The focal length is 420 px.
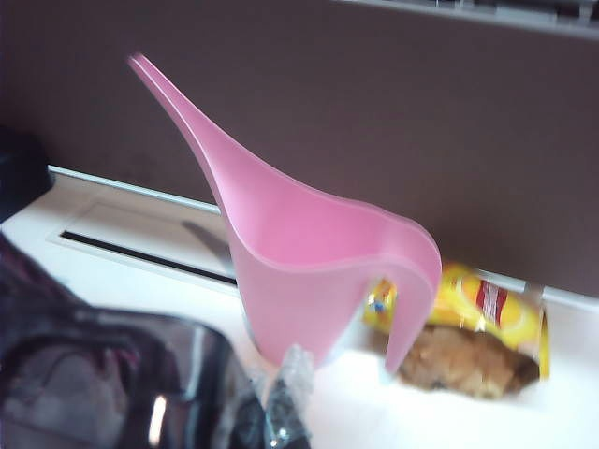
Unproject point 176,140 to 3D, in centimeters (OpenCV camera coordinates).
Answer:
(-19.2, -12.3, 63.8)

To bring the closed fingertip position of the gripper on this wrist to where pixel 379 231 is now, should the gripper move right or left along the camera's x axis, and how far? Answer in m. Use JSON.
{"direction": "right", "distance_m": 0.080}

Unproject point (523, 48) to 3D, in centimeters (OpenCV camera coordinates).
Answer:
(21.6, -17.3, 42.3)

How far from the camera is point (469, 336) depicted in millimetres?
508

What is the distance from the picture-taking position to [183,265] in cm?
61.7

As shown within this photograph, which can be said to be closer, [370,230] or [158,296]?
[370,230]

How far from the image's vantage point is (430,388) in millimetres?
492

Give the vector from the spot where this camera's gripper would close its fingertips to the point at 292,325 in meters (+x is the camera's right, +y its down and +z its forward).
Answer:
(-0.003, 0.064, 0.323)

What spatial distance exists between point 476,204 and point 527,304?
5.56 inches

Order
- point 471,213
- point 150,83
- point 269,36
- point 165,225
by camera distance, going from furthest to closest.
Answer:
point 165,225 → point 471,213 → point 269,36 → point 150,83

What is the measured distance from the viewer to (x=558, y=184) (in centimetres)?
49.5

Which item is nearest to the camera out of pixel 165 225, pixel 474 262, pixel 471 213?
pixel 471 213

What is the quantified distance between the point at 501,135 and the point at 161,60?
0.430 meters

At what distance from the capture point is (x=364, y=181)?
22.55 inches

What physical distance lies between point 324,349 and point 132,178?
45.6 cm

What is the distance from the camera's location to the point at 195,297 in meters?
0.571

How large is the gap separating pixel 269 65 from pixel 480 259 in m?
0.384

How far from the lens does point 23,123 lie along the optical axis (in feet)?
2.314

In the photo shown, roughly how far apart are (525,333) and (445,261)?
13.0 centimetres

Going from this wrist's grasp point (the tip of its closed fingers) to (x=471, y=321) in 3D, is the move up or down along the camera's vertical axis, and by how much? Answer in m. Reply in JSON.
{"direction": "down", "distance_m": 0.073}

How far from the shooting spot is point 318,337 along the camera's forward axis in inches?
17.00

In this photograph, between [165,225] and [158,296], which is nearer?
[158,296]

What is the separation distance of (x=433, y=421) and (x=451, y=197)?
0.265 metres

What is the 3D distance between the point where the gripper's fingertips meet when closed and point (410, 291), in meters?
0.285

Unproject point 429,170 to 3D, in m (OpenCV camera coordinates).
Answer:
(0.155, -0.066, 0.533)

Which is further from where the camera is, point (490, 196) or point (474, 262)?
point (474, 262)

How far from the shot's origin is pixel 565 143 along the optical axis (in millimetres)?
464
